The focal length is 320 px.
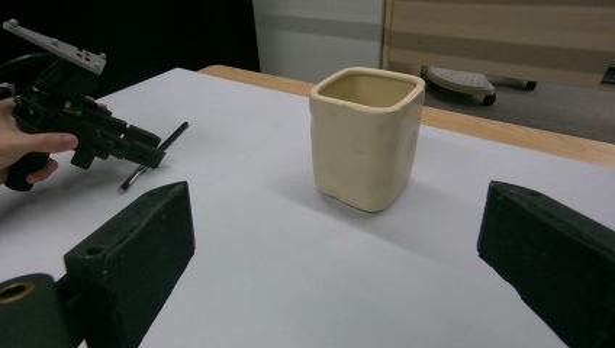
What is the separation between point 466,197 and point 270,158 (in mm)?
215

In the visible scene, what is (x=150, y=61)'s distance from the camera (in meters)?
1.263

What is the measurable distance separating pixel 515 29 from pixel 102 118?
1.369 m

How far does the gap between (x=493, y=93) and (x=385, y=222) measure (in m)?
1.774

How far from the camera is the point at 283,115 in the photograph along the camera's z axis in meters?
0.466

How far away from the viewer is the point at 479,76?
175.4 centimetres

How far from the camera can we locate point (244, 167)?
36.8 cm

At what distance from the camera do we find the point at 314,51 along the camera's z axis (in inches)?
63.89

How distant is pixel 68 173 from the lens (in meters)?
0.382

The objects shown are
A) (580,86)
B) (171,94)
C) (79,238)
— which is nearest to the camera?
(79,238)

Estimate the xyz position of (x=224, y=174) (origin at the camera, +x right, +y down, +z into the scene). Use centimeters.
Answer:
(-9.4, 0.1, 36.0)

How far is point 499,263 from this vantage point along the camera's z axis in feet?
0.281

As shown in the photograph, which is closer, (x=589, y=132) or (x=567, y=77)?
(x=567, y=77)

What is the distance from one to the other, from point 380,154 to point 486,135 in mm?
255

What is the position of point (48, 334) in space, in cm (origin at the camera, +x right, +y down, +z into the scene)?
(-3.7, 2.3, 4.5)

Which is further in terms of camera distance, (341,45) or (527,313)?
(341,45)

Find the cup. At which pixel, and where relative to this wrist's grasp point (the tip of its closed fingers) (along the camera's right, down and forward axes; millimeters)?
(366, 145), offset (37, -28, 131)

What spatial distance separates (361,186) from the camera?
0.270 m
